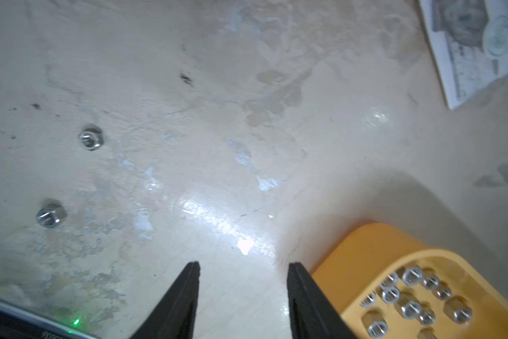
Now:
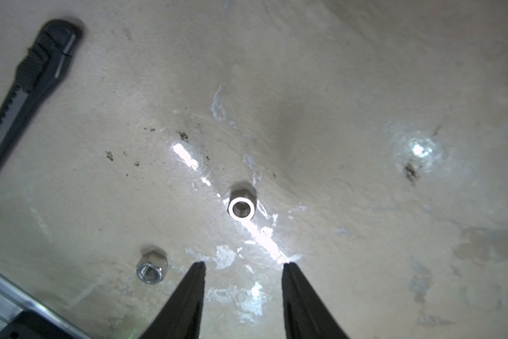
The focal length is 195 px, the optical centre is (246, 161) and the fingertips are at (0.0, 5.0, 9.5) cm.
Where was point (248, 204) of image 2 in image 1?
[98, 138]
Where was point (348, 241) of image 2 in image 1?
[177, 141]
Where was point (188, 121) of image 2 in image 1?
[35, 94]
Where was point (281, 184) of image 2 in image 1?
[112, 116]
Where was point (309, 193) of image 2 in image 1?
[133, 116]
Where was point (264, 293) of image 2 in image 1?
[145, 208]
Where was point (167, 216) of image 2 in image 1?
[50, 169]
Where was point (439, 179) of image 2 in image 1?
[205, 77]
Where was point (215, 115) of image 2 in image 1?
[51, 85]
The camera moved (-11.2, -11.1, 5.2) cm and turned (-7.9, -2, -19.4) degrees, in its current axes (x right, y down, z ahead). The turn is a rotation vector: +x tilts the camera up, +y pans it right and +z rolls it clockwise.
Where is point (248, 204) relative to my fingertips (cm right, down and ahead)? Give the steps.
In image 1: (98, 138)
Lens distortion: small
Corrected for the turn = (98, 138) rotated by (7.9, 2, 19.4) degrees = (123, 63)
Parallax in y = 63 - 204 = -141 px
Pixels from centre = 63 - 161 = -98 px
Depth = (focal length × move down - pixels from centre × move ahead) / parallax = (195 × (-11.1) - (-98) × 5.2) / (-141) = (-2164.5 - (-509.6)) / (-141) = -1654.9 / (-141) = 11.7 cm
Right of the camera ≈ 0.1 cm
Down from the camera ≈ 2.4 cm
Offset = (right, down, depth) - fingertips = (0.1, 2.4, 11.7) - (0.0, 5.0, 9.5) = (0.1, -2.6, 2.2) cm
Would the fingertips close on that exact spot? no
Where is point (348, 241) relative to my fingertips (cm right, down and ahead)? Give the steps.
In image 1: (177, 141)
Lens distortion: small
Corrected for the turn = (177, 141) rotated by (7.9, 2, 19.4) degrees = (198, 93)
Parallax in x = 198 - 348 = -150 px
Pixels from centre = 198 - 246 = -48 px
Depth = (focal length × move right - pixels from centre × move ahead) / parallax = (195 × (-11.2) - (-48) × 5.2) / (-150) = (-2184 - (-249.6)) / (-150) = -1934.4 / (-150) = 12.9 cm
Right of the camera ≈ 6.8 cm
Down from the camera ≈ 4.9 cm
Offset = (right, down, depth) - fingertips = (6.8, 4.9, 12.9) - (0.0, 5.0, 9.5) = (6.8, -0.1, 3.4) cm
Would the fingertips close on that exact spot? no
